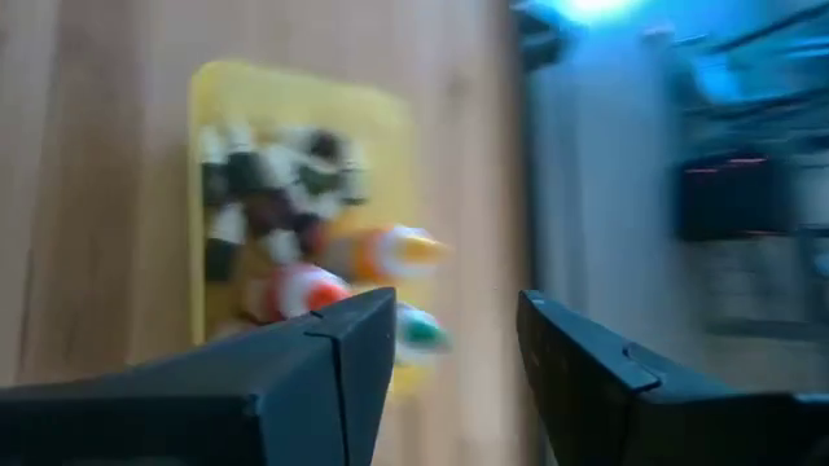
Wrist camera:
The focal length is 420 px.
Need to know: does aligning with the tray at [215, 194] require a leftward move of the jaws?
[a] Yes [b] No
[a] Yes
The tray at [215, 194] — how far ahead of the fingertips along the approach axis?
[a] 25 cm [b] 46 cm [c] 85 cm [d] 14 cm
[d] 14 cm
